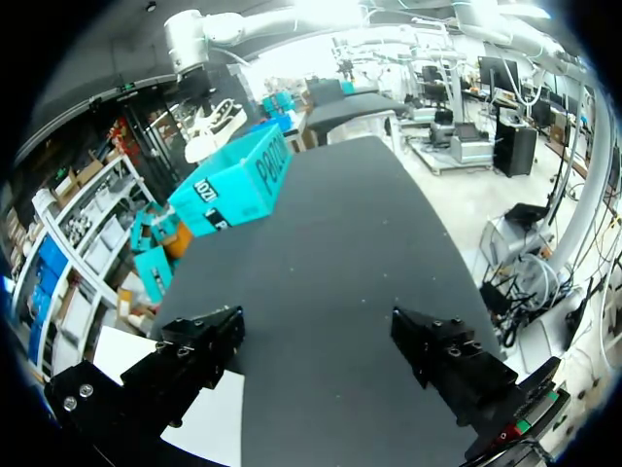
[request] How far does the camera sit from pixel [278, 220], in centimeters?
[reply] 49.4 cm.
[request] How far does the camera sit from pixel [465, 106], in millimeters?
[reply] 1398 mm.
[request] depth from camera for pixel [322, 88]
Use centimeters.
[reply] 176.7 cm.
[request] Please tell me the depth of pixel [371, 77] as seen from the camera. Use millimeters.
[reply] 3953 mm.
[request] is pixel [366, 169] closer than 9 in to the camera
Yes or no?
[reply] No.
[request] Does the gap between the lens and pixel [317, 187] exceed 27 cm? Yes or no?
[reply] Yes.
